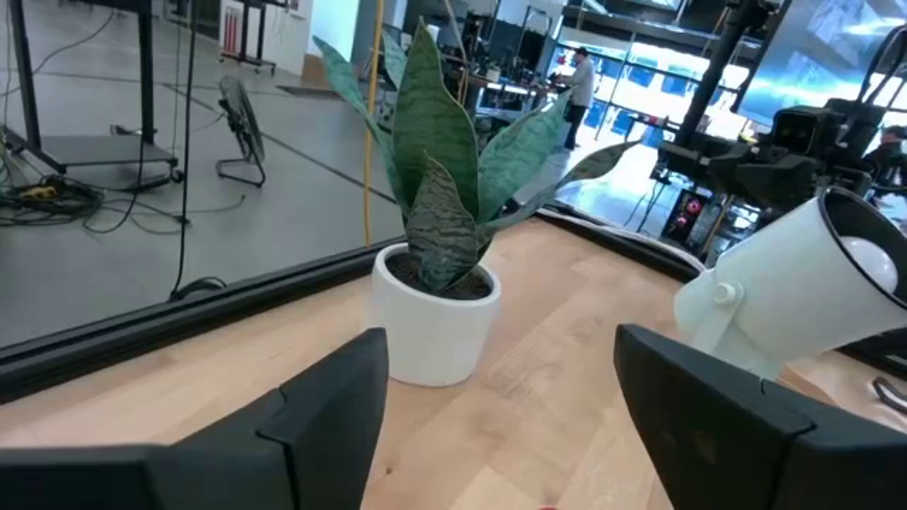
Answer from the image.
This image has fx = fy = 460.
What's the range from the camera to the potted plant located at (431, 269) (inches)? 12.5 inches
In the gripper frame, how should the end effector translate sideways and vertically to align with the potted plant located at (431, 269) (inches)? Left by 1.1 inches / down by 2.3 inches
